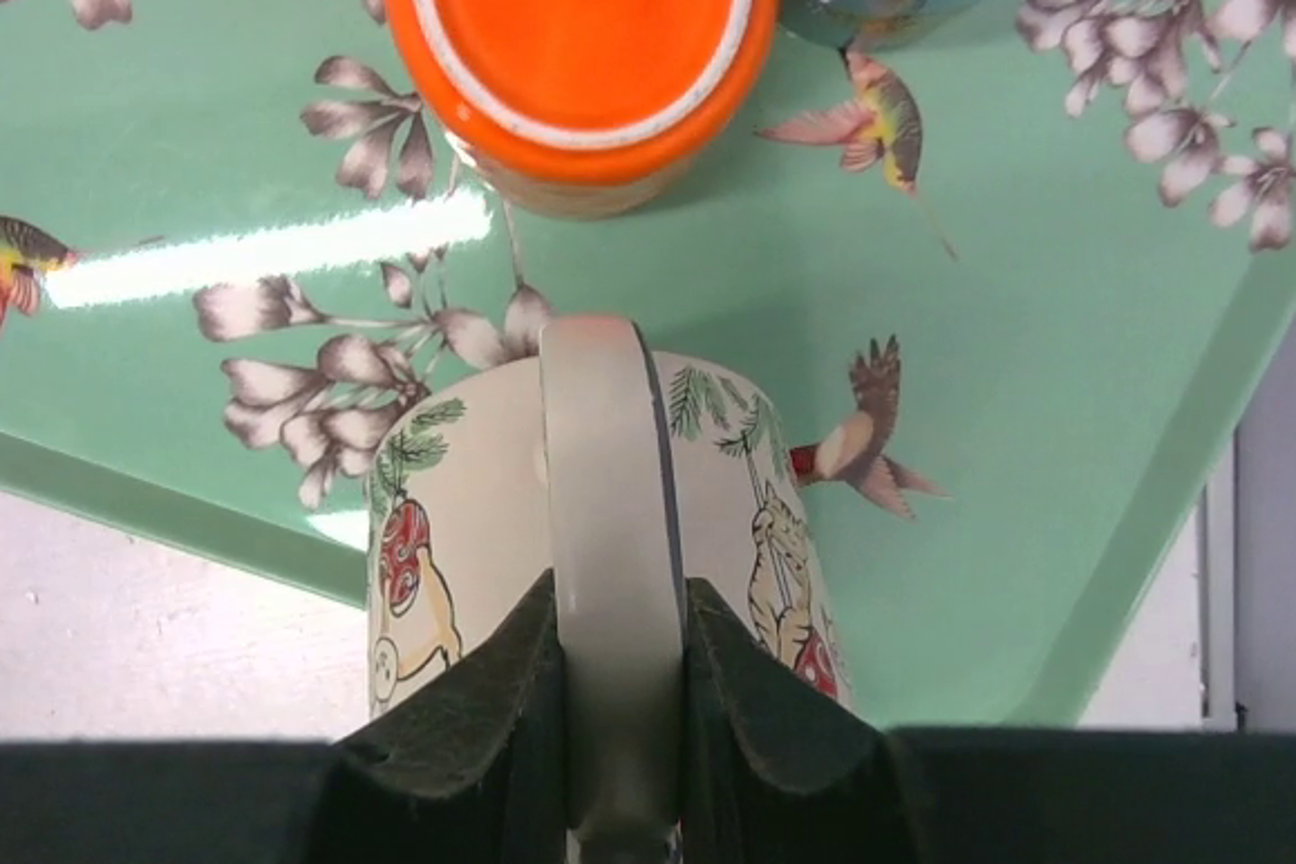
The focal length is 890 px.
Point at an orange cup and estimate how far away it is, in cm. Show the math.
Pixel: (576, 70)
Opposite edges: (417, 82), (753, 82)
Span in pixels = 753 − 417 = 336 px
Physical span ≈ 7.0 cm
Distance from the camera = focal length × physical span ÷ span in pixels = 890 × 7.0 ÷ 336 = 18.5 cm
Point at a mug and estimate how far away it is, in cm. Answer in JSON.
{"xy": [600, 462], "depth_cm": 12.0}
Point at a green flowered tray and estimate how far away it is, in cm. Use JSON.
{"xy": [238, 251], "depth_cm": 26.4}
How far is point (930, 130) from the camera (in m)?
0.271
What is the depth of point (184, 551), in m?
0.269
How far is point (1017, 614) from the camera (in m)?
0.315
